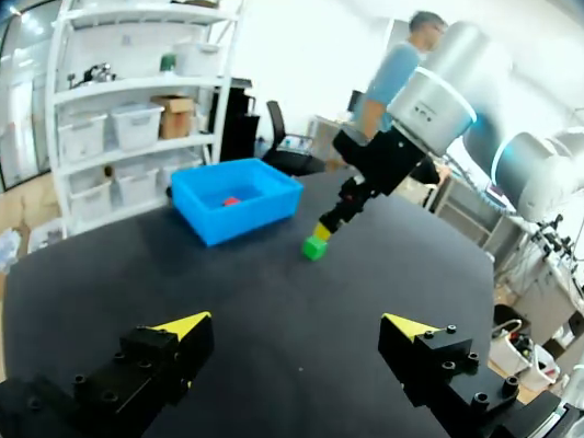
(1) How far does the camera sit from pixel (321,383) in metres? A rough figure will do.
Solution: 0.2 meters
(2) camera to pixel (266,99) distance pls
[A] 4.4 meters
[B] 2.2 meters
Solution: B
(3) How much farther away does pixel (323,92) sit than pixel (150,166)?
[A] 6.1 meters
[B] 1.3 meters
[C] 2.9 meters
Solution: B
(4) Estimate the distance that separates pixel (266,99) and pixel (150,166).
[A] 2.0 meters
[B] 1.0 meters
[C] 0.7 meters
[D] 1.4 meters
Solution: D
(5) Pixel (462,299) closer than 0.6 meters to the lens?
[A] No
[B] Yes
Solution: B
(6) Okay, pixel (369,289) versus pixel (354,101): which one's closer to the camera?
[A] pixel (369,289)
[B] pixel (354,101)
Solution: A
